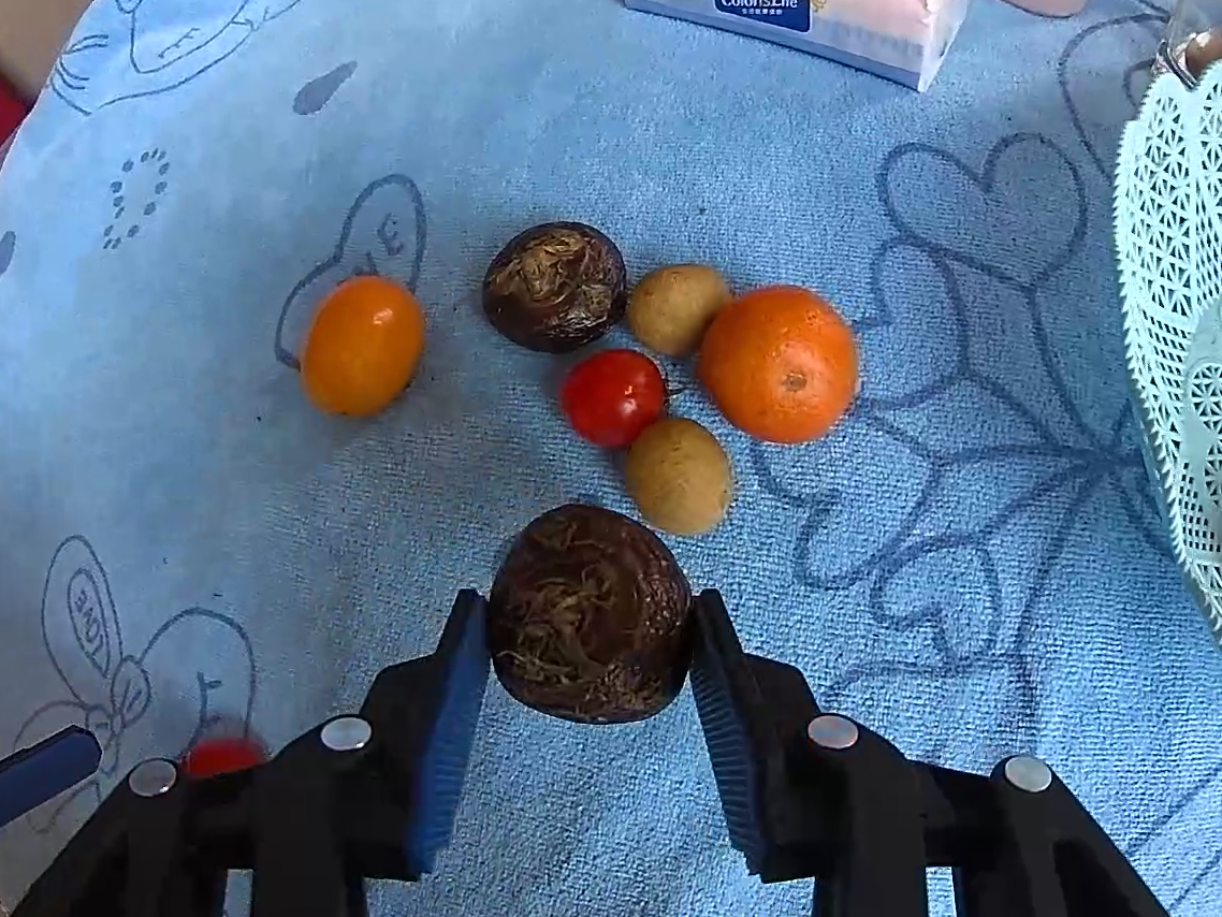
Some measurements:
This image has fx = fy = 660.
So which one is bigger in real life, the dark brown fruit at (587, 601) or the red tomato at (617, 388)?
the dark brown fruit
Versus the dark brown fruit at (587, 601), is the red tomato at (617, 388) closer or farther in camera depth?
farther
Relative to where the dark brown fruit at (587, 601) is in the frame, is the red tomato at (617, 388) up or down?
up
